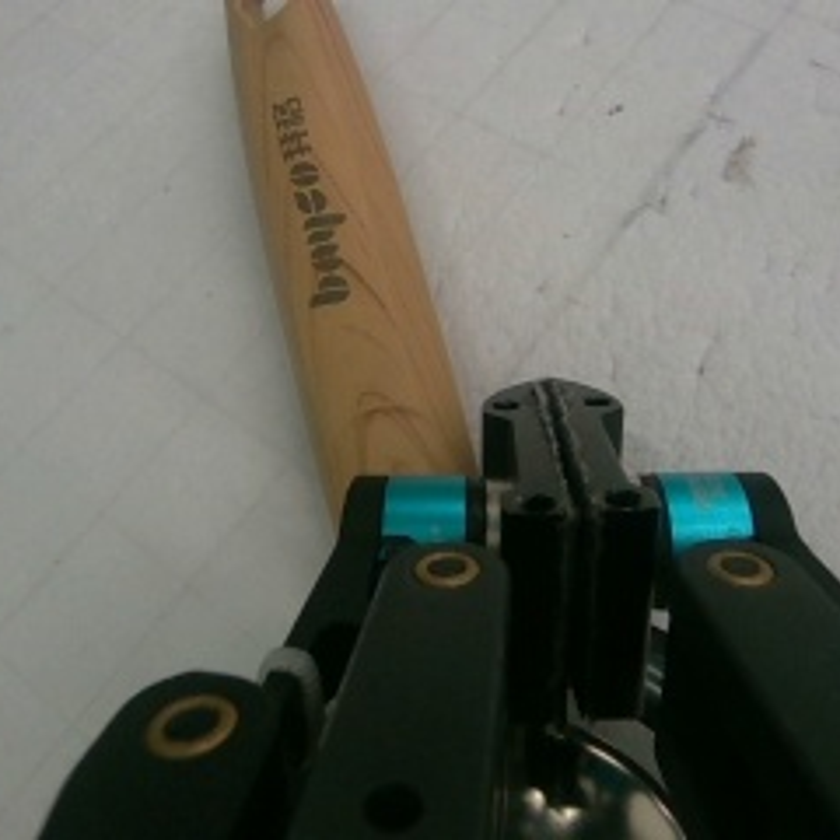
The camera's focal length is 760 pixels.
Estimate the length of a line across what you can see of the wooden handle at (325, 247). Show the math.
Physical size ≈ 2.3 cm
Opposite edges: (269, 262), (408, 226)
Size in the image = √((408 - 269)² + (262 - 226)²) = 144 px
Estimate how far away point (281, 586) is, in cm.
11.0
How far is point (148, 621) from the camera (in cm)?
11.0
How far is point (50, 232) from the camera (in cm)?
14.1
